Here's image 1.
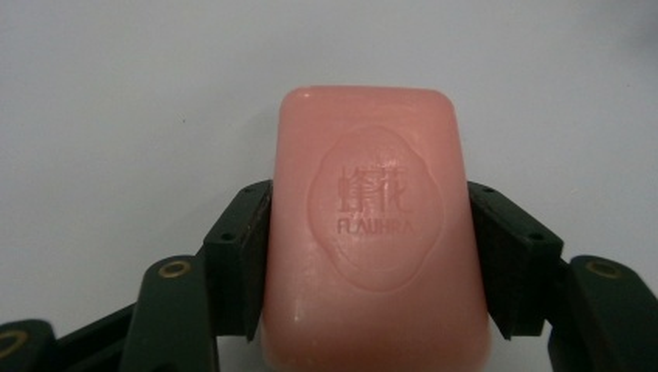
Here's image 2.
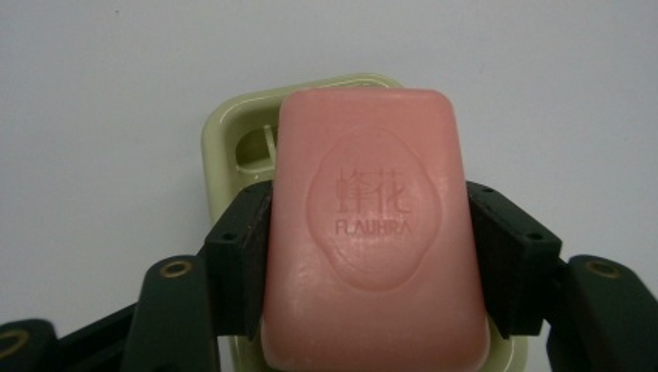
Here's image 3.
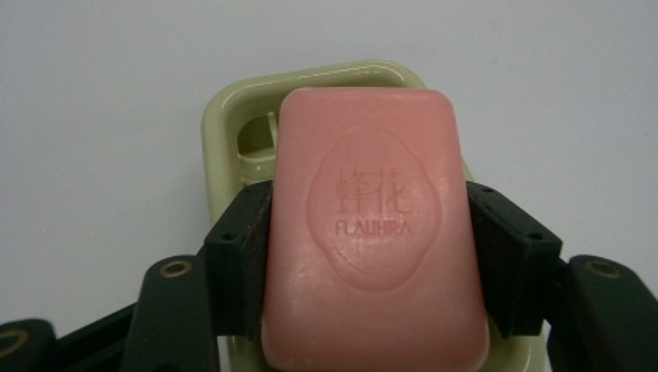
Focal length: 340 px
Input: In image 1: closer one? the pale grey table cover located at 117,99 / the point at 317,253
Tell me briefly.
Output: Closer: the point at 317,253
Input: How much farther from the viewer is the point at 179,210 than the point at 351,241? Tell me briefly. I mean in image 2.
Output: 68 millimeters behind.
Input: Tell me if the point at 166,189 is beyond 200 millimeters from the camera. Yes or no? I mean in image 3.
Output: No.
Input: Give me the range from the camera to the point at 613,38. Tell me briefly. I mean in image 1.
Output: Somewhere near 146 millimeters.
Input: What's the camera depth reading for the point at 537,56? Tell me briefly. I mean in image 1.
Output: 141 millimeters.
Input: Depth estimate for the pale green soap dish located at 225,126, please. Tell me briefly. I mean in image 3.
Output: Depth: 120 millimeters.
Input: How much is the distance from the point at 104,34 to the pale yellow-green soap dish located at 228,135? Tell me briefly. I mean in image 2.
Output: Roughly 127 millimeters in a straight line.
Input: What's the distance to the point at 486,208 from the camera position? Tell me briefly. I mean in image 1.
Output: Close to 82 millimeters.
